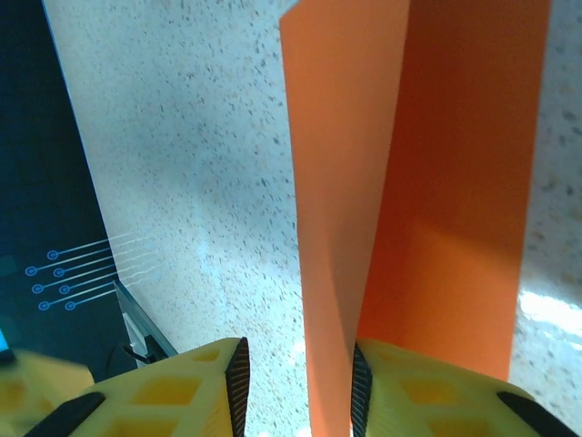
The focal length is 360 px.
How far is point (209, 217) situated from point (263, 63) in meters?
0.13

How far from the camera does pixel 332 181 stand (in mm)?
148

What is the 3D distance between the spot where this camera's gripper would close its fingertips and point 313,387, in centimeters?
13.2

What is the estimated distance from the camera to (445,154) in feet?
0.35

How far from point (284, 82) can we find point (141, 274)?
426 millimetres

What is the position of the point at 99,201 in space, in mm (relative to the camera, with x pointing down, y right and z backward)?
(-36, -337, -618)

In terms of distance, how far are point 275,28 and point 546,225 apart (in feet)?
0.41

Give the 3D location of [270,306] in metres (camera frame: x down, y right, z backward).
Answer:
(0.052, -0.014, -0.223)

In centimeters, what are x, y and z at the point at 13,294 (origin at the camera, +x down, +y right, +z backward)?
(12.9, -50.0, -63.1)

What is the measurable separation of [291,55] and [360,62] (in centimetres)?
3.8

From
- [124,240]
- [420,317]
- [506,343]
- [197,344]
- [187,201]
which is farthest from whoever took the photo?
[124,240]

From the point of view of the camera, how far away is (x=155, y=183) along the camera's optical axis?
33.8 cm

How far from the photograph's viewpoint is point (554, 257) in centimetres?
9.2

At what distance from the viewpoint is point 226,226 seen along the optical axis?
0.24 m

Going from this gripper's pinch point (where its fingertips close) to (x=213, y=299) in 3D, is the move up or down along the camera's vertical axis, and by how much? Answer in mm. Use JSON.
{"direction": "down", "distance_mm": 30}

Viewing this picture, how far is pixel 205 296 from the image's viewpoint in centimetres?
31.1

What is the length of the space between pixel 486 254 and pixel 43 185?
0.72 m

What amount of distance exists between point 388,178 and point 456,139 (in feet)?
0.09

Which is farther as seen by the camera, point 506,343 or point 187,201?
point 187,201

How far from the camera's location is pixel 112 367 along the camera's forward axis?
30.21 inches

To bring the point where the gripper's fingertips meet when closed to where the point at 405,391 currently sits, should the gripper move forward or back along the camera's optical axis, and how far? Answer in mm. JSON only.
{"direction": "back", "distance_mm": 29}

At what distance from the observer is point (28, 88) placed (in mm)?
584

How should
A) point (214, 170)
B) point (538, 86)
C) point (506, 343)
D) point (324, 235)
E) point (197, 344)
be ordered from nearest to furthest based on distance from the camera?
point (538, 86), point (506, 343), point (324, 235), point (214, 170), point (197, 344)

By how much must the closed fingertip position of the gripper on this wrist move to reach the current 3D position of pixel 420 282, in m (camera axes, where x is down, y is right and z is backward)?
(-0.013, 0.044, -0.033)

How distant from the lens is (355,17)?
0.12m

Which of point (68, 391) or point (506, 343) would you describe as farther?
point (68, 391)

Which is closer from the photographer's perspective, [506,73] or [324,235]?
[506,73]
